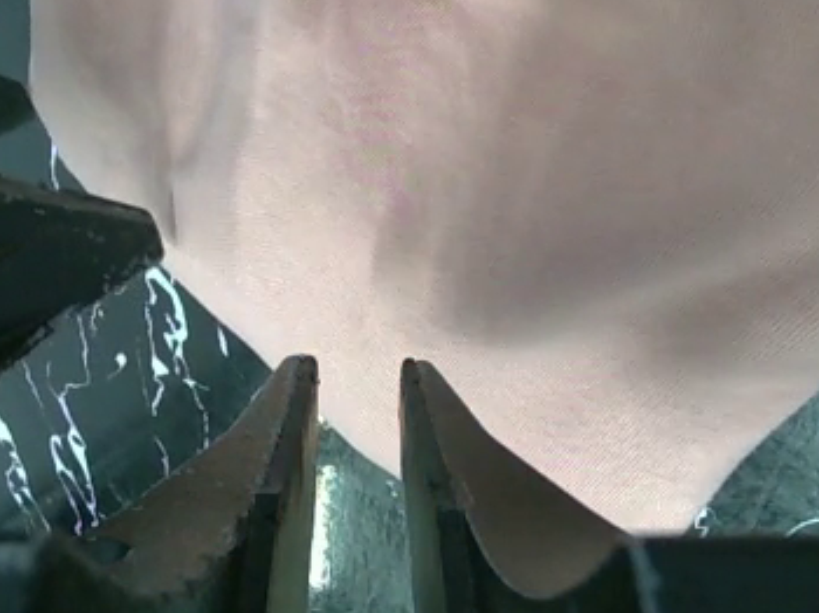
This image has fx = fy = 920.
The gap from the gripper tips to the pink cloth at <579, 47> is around 6.9 cm.
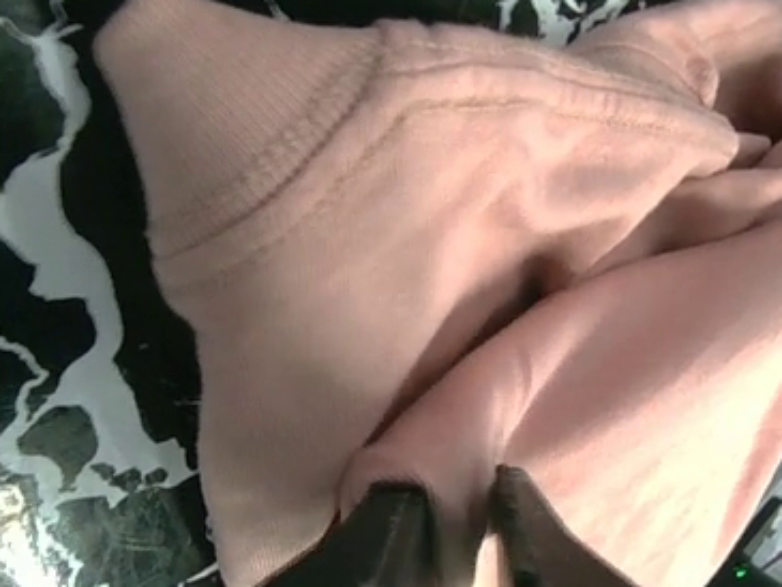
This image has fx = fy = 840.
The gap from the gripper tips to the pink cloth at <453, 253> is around 4.3 cm.
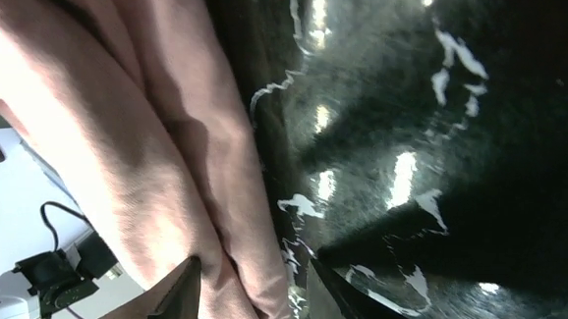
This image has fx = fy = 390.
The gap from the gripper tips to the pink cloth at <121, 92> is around 8.1 cm.
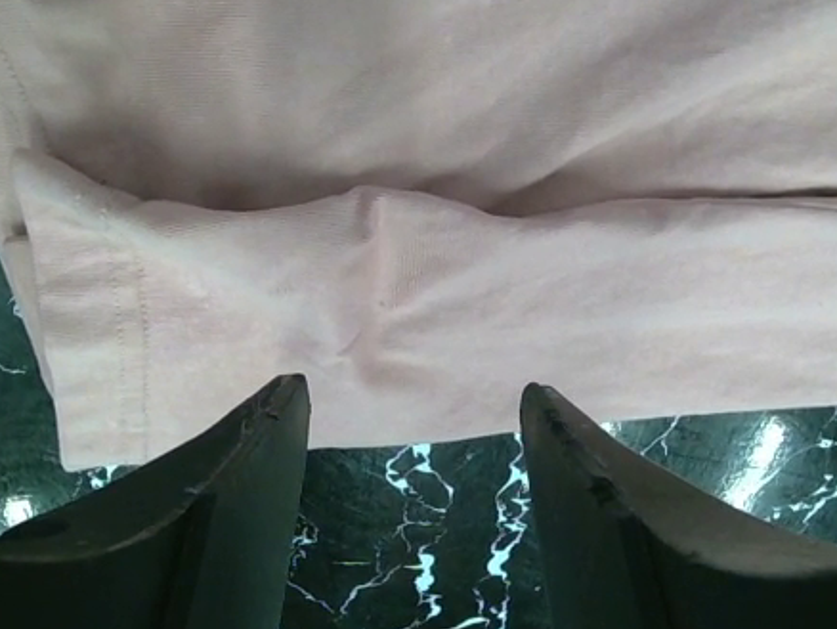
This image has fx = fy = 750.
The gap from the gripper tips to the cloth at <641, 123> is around 10.3 cm.
